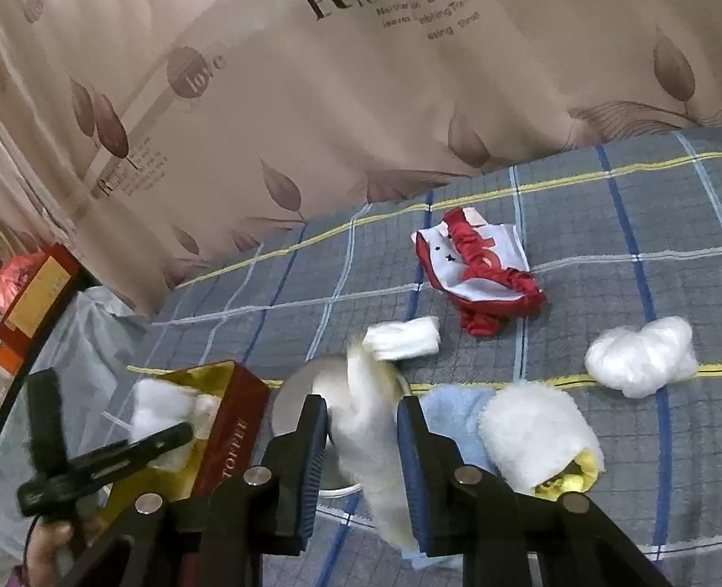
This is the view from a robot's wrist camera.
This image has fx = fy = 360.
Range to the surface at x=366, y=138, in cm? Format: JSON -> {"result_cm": 41.2}
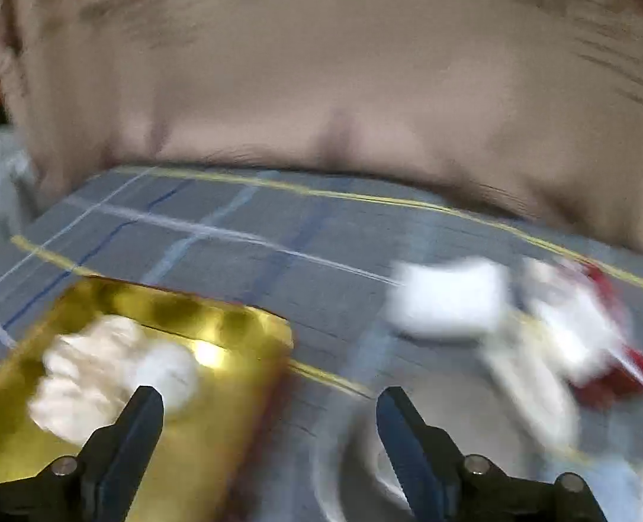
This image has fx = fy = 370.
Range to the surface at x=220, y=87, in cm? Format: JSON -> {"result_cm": 43.8}
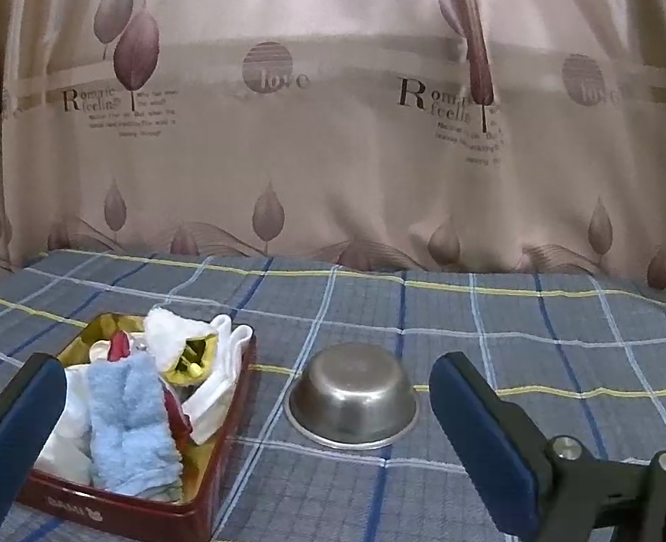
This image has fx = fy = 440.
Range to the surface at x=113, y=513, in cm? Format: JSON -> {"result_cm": 22.0}
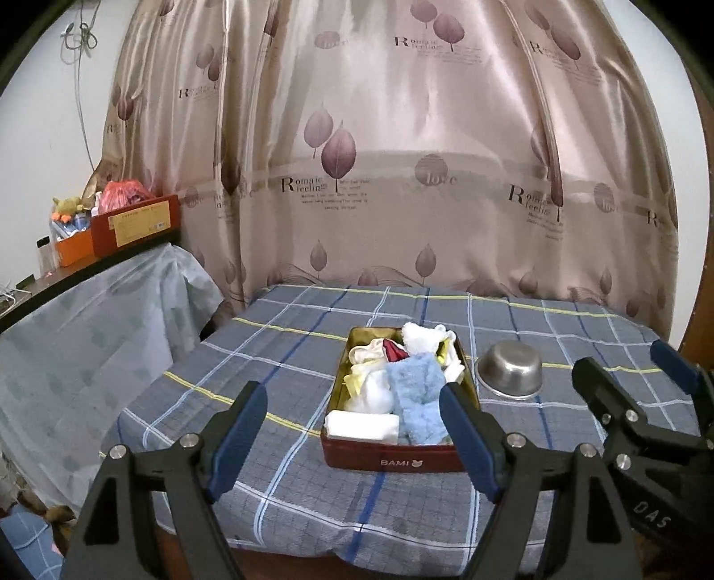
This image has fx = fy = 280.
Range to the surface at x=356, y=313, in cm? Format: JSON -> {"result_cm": 59.5}
